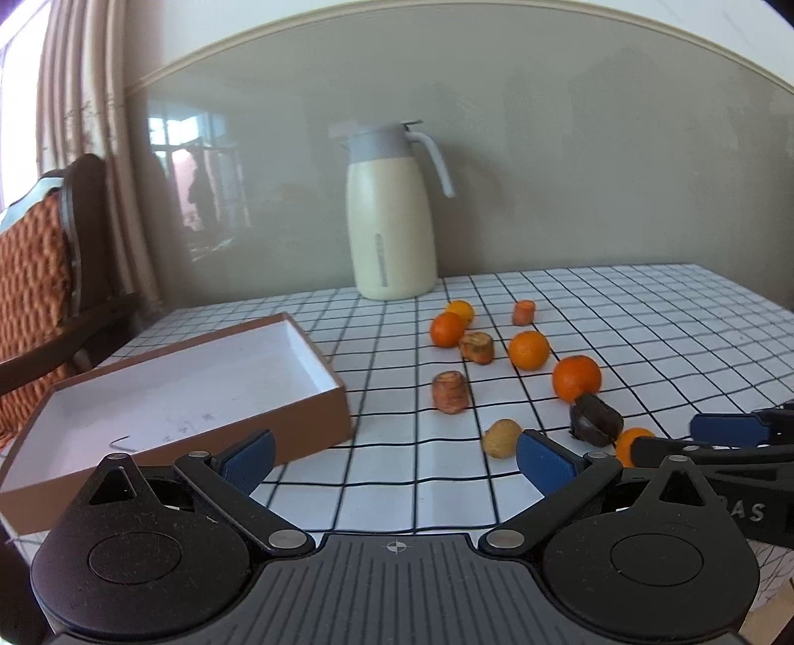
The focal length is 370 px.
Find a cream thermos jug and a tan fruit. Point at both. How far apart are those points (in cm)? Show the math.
Cream thermos jug: at (390, 232), depth ≈ 52.4 cm
Tan fruit: at (501, 437), depth ≈ 22.6 cm
Offset in the image plane ≈ 23.4 cm
Depth offset = 52.4 - 22.6 = 29.8 cm
Distance = sqrt(offset in the image plane^2 + depth offset^2) = sqrt(23.4^2 + 29.8^2) = 37.9 cm
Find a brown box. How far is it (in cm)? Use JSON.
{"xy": [297, 431], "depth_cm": 24.9}
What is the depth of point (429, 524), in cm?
19.2
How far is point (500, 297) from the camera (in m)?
0.526
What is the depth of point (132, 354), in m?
0.496
